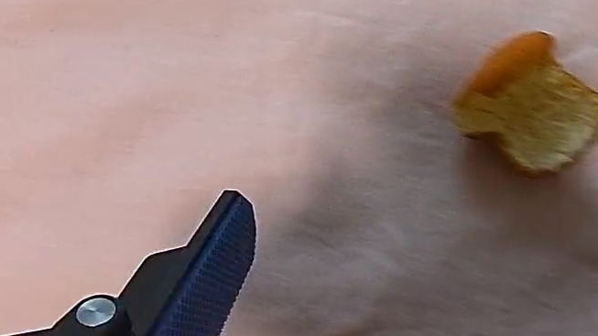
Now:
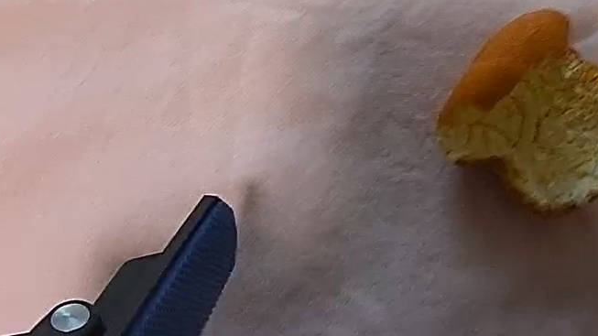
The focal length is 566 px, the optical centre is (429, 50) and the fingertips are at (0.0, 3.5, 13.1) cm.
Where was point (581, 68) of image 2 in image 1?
[561, 76]
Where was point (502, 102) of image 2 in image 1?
[501, 95]
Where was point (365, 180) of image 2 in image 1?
[398, 145]
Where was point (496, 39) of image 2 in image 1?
[499, 51]
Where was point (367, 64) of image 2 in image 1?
[403, 63]
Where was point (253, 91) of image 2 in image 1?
[317, 75]
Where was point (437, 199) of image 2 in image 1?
[449, 160]
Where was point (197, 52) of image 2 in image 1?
[273, 45]
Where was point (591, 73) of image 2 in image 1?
[568, 81]
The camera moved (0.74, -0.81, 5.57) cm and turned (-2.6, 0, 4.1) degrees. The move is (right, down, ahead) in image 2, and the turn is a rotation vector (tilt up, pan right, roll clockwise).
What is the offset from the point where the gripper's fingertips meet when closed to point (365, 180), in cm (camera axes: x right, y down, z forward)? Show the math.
Same point in image 1: (398, 145)
Lens distortion: small
With the camera's turn undone = (398, 145) rotated by (2.6, 0, -4.1) degrees = (404, 121)
Disparity in y = 121 − 180 = -59 px
Pixels from centre = 121 − 50 = 71 px
Depth = (focal length × move down − pixels from centre × move ahead) / disparity = (566 × (-0.81) − 71 × 5.57) / (-59) = (-458.46 − 395.47) / (-59) = -853.93 / (-59) = 14.5 cm
Right of the camera = (x − centre x) × depth / focal length = (365 − 429) × 14.5 / 566 = -1.6 cm
Down from the camera = (y − centre y) × depth / focal length = (180 − 50) × 14.5 / 566 = 3.3 cm
Offset = (right, down, depth) − fingertips = (-1.6, 3.3, 14.5) − (0.0, 3.5, 13.1) = (-1.6, -0.2, 1.4) cm
Is that point where the fingertips would close? maybe
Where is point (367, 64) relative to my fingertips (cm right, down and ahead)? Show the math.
Same point in image 1: (403, 63)
Lens distortion: small
With the camera's turn undone = (403, 63) rotated by (2.6, 0, -4.1) degrees = (403, 39)
Disparity in x = 403 − 367 = 36 px
Pixels from centre = 403 − 429 = -26 px
Depth = (focal length × move right − pixels from centre × move ahead) / disparity = (566 × 0.74 − (-26) × 5.57) / 36 = (418.84 − (-144.82)) / 36 = 563.66 / 36 = 15.7 cm
Right of the camera = (x − centre x) × depth / focal length = (367 − 429) × 15.7 / 566 = -1.7 cm
Down from the camera = (y − centre y) × depth / focal length = (64 − 50) × 15.7 / 566 = 0.4 cm
Offset = (right, down, depth) − fingertips = (-1.7, 0.4, 15.7) − (0.0, 3.5, 13.1) = (-1.7, -3.1, 2.6) cm
Is that point where the fingertips would close? no
